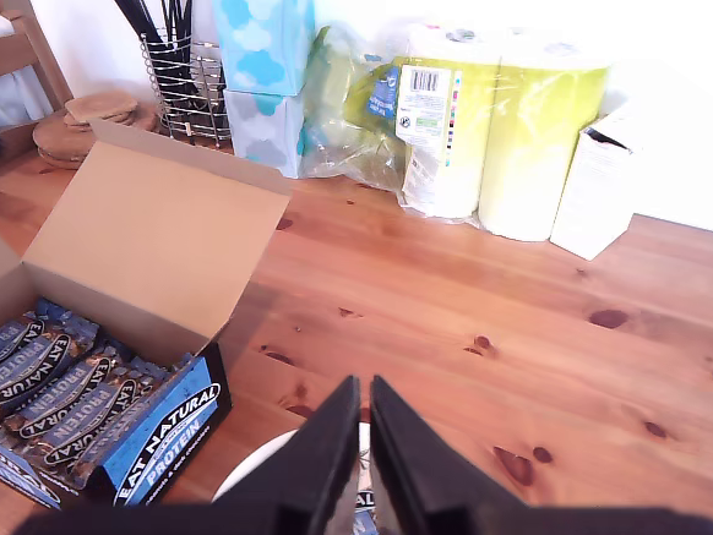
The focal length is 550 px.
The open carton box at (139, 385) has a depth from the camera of 0.496 m.
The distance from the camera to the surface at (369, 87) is 0.711 m.
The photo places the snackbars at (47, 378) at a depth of 0.491 m.
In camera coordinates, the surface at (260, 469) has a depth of 0.088 m.
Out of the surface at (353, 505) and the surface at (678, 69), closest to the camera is the surface at (353, 505).
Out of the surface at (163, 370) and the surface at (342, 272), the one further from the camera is the surface at (342, 272).
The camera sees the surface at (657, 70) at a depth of 0.618 m.
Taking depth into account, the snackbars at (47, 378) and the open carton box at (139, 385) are 0.080 m apart.
